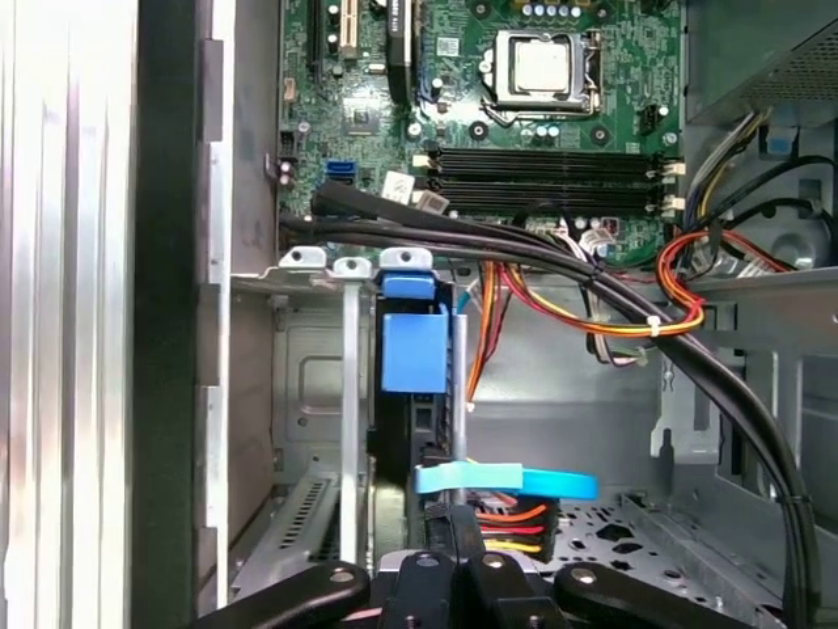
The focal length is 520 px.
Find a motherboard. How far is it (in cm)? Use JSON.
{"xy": [530, 114], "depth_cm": 31.4}
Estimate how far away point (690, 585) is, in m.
0.227
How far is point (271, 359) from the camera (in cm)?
31.7
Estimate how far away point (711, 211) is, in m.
0.301
